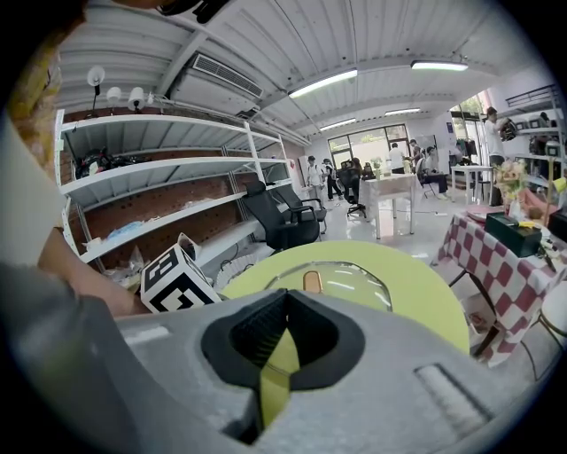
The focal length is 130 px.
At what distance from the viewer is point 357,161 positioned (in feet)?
7.879

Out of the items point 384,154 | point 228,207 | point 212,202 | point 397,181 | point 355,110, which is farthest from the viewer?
point 384,154

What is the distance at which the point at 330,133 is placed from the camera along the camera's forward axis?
4511 millimetres

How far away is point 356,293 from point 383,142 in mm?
6069

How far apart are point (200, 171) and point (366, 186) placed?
216.1 cm

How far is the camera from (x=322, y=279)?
0.333 metres

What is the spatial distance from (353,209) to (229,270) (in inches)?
107.29

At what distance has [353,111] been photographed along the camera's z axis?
10.241 ft

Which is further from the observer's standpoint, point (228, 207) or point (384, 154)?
point (384, 154)

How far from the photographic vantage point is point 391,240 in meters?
1.512

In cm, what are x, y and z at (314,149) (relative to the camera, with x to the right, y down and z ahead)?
(111.6, -284.5, 481.6)

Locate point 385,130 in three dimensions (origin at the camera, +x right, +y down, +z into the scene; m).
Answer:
(3.867, -3.556, 3.897)

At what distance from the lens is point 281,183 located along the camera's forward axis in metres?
2.355

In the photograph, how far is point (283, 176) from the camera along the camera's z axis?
108.74 inches

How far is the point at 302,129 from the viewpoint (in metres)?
4.166

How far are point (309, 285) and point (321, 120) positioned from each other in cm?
485.9

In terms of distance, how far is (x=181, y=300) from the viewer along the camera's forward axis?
10.8 centimetres

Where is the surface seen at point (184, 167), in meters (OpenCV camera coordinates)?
(-0.948, -0.513, 1.024)

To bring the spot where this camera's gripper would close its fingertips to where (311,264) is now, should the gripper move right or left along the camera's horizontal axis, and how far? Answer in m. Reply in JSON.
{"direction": "right", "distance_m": 0.085}

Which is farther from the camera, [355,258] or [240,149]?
[240,149]

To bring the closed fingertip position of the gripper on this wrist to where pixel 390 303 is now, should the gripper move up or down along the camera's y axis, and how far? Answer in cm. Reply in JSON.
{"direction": "down", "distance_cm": 10.5}

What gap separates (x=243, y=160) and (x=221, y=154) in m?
0.739

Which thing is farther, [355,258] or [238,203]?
[238,203]

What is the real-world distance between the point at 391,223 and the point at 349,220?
0.833 m

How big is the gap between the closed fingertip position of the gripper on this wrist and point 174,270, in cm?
10.7

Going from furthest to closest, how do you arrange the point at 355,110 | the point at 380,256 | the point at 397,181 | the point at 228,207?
1. the point at 355,110
2. the point at 228,207
3. the point at 397,181
4. the point at 380,256

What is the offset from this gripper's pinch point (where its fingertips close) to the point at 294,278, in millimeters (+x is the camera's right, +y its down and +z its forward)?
(30, 109, 259)
